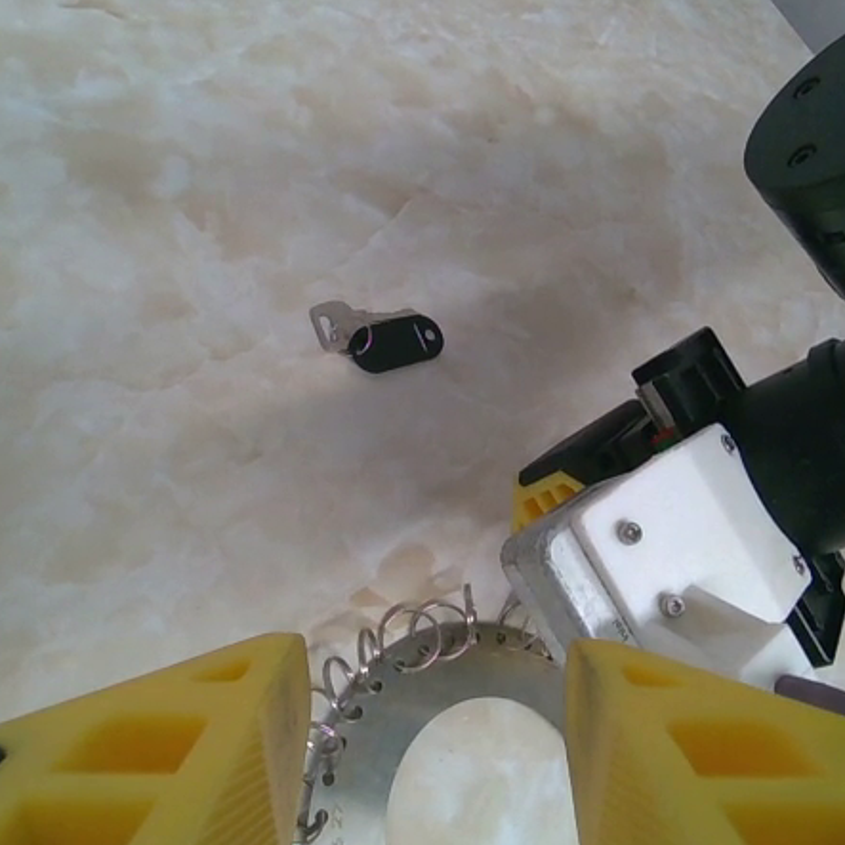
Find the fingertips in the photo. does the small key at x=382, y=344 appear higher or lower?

higher

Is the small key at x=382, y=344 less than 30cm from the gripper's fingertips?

yes

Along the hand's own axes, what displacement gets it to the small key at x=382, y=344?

left: 2.4cm, down: 5.2cm, forward: 24.0cm

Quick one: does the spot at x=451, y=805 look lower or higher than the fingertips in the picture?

lower

